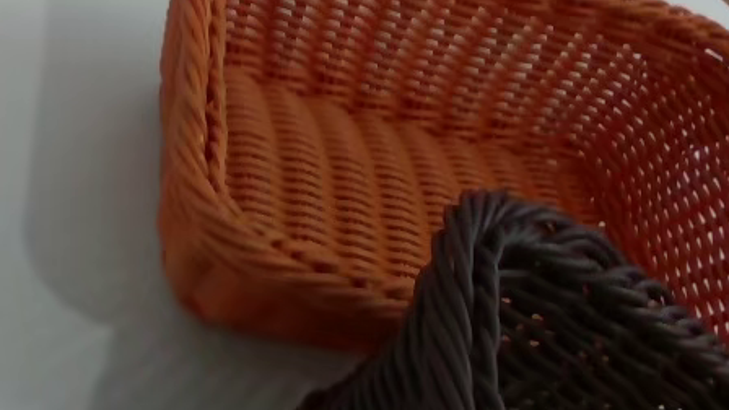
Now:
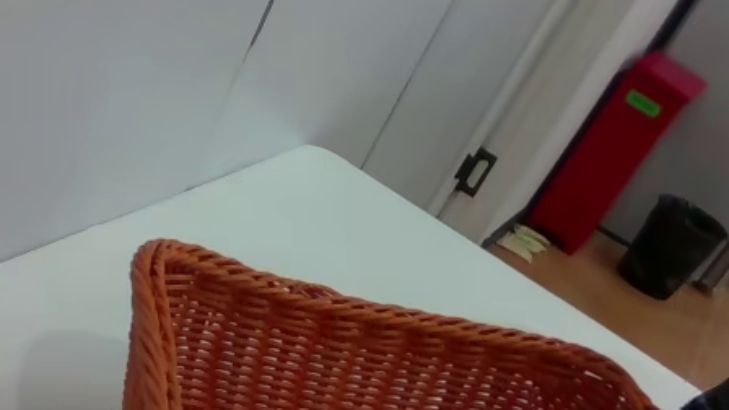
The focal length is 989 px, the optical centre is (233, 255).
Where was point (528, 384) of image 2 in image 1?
[635, 58]
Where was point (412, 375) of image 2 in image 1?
[503, 35]
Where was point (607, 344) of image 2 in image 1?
[728, 18]
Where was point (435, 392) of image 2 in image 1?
[526, 58]
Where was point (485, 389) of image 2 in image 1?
[584, 59]
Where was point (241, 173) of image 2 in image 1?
out of view
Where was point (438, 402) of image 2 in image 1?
[527, 69]
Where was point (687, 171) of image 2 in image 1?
out of view
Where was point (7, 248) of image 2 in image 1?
out of view
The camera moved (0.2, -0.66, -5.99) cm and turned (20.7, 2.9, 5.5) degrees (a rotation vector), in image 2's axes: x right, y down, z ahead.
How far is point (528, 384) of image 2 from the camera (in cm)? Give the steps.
Match in image 1: (635, 58)
Lens distortion: small
With the camera's turn undone = (635, 58) rotated by (-20.7, -2.9, -5.5) degrees = (570, 385)
Disparity in x = 570 - 528 = 42 px
Pixels from centre = 570 - 233 = 337 px
Depth = (focal length * move right - pixels from centre * move ahead) / disparity = (989 * 0.2 - 337 * (-5.99)) / 42 = (197.8 - (-2018.63)) / 42 = 2216.43 / 42 = 52.8 cm
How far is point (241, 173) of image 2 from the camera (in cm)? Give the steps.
Match in image 1: out of view, so can't triangulate
Estimated depth ~ 81.7 cm
